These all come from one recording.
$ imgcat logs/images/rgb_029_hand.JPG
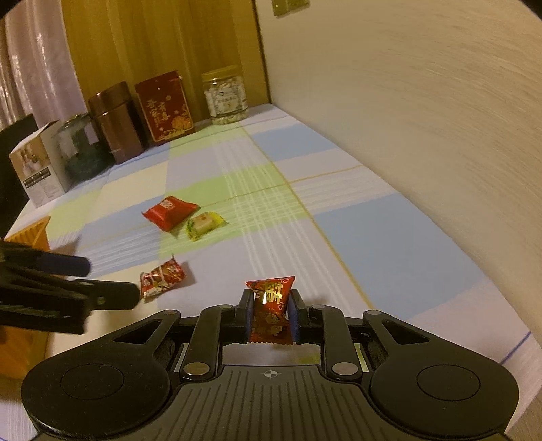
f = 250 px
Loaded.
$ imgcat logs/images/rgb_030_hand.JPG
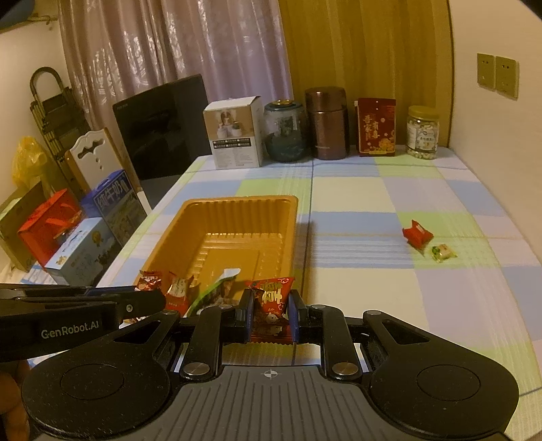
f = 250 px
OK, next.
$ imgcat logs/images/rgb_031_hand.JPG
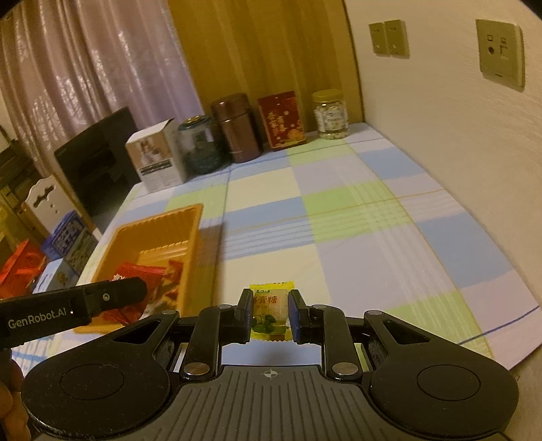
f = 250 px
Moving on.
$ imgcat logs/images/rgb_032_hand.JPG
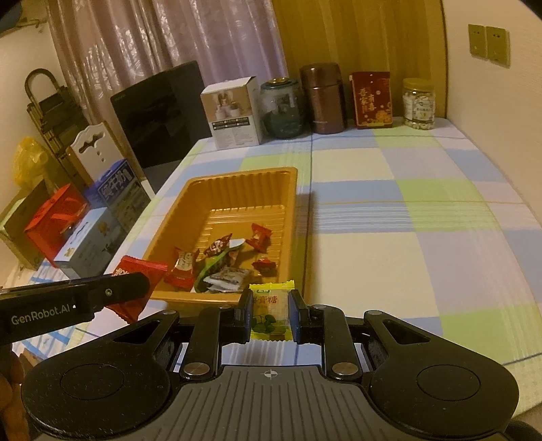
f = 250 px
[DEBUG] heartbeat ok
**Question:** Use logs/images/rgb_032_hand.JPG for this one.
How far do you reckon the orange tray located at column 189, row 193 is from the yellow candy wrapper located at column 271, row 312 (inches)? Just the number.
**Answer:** 14.9

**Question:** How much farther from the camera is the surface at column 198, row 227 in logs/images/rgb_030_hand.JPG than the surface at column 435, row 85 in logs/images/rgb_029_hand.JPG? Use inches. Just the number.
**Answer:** 12.0

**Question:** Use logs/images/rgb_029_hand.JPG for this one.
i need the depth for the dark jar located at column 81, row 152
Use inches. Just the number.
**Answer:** 18.8

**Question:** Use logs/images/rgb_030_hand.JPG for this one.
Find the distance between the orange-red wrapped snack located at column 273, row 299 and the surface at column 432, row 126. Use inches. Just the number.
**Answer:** 27.0

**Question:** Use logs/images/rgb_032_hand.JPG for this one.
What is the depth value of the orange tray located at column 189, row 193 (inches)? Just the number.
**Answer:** 18.0

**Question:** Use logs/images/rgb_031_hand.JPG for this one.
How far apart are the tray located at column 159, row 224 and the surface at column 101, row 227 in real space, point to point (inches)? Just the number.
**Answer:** 31.9

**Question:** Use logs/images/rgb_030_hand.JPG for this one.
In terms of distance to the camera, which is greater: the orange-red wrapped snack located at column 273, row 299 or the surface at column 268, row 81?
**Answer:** surface at column 268, row 81

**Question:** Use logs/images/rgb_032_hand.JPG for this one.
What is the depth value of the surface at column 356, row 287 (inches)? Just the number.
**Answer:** 12.1

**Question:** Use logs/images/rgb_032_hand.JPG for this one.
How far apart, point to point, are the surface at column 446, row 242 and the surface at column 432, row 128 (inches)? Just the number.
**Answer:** 18.3

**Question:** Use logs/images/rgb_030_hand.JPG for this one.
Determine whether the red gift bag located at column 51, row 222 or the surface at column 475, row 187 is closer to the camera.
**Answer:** surface at column 475, row 187

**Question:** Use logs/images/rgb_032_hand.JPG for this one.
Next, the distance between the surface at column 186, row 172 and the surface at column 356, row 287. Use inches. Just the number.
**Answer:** 21.4

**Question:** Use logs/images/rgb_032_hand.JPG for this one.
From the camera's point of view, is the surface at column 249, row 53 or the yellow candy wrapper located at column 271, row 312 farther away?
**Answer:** surface at column 249, row 53

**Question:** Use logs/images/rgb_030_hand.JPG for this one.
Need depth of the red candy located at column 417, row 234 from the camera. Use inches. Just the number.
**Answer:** 14.1

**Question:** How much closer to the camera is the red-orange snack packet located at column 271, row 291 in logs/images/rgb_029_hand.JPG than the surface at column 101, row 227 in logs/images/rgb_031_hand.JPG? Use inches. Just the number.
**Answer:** 35.4

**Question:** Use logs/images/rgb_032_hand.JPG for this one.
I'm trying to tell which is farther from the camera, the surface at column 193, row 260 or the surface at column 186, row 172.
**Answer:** surface at column 186, row 172

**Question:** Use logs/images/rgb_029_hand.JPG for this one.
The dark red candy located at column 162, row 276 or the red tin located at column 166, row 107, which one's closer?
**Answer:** dark red candy

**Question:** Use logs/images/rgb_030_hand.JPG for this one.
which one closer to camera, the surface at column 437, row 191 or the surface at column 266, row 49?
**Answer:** surface at column 437, row 191

